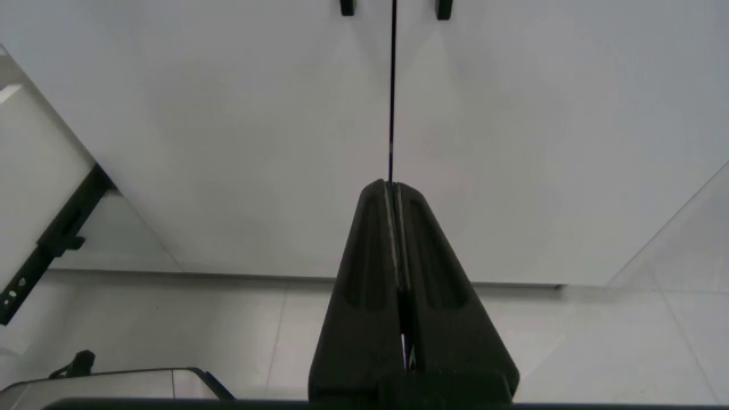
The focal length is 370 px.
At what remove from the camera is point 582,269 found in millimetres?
612

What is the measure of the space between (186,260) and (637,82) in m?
0.714

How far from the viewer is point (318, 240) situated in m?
0.613

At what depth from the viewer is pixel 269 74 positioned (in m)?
0.379

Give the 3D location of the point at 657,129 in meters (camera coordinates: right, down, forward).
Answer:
(0.317, -0.079, 0.395)

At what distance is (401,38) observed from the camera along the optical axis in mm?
340

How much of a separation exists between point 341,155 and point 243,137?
0.119 m

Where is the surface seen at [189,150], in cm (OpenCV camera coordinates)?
(-21.8, -6.6, 46.9)

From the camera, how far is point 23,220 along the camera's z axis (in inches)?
17.09

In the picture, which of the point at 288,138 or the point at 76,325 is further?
the point at 76,325

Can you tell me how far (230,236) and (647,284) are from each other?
80.7cm

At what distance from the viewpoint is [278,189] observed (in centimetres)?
51.8

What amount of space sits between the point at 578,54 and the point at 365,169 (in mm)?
256

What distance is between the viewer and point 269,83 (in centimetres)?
38.7

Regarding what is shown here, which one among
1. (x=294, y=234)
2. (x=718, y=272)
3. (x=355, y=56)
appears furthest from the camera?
(x=718, y=272)

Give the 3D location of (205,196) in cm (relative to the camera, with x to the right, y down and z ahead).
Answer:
(-22.6, -0.9, 53.7)

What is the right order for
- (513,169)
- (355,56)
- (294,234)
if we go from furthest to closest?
(294,234) > (513,169) > (355,56)

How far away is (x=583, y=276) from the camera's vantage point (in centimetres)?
63.2

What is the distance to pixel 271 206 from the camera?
1.800 ft

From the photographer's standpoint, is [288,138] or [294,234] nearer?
[288,138]

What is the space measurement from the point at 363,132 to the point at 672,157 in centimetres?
35.7

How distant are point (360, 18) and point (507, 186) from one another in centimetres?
27.7
